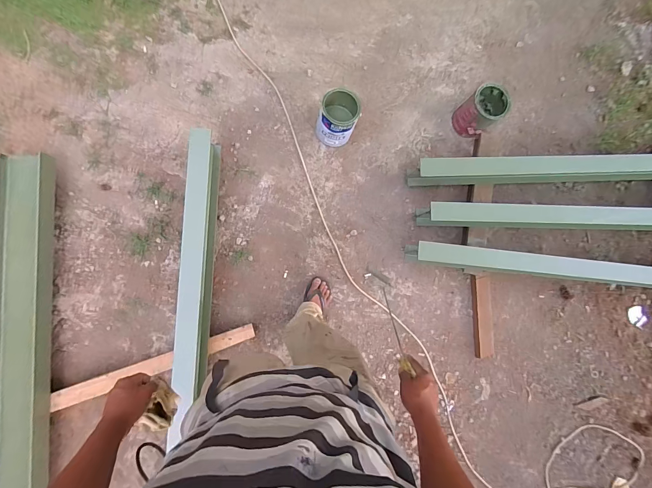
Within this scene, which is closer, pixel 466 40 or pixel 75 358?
pixel 75 358

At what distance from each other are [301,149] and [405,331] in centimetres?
93.8

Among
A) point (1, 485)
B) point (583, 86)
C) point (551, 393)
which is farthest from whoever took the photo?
point (583, 86)

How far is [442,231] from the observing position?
1.472 metres

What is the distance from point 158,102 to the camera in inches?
55.92

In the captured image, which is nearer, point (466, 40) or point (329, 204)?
point (329, 204)

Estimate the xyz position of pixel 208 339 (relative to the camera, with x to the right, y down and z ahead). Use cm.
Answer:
(-46.1, 37.4, 125.4)

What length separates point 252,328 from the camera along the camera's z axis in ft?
4.200

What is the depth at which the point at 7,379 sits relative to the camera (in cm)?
110.8

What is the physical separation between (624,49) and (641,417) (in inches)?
74.30

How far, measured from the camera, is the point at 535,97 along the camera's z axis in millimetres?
1615

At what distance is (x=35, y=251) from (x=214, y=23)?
4.077 feet

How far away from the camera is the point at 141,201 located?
4.437 ft

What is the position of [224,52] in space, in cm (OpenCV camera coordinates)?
(-47.1, -89.2, 148.1)

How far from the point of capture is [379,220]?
1450 millimetres

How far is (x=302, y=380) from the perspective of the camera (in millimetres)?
564

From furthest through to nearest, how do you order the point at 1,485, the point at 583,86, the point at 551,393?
the point at 583,86
the point at 551,393
the point at 1,485

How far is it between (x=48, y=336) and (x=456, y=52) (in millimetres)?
2173

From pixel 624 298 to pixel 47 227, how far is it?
2.561 metres

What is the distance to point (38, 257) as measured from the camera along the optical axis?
1.178 metres

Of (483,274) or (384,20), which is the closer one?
(483,274)

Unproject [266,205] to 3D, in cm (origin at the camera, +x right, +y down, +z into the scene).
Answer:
(-26.2, -16.8, 140.1)

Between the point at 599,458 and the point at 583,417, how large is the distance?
0.226 meters
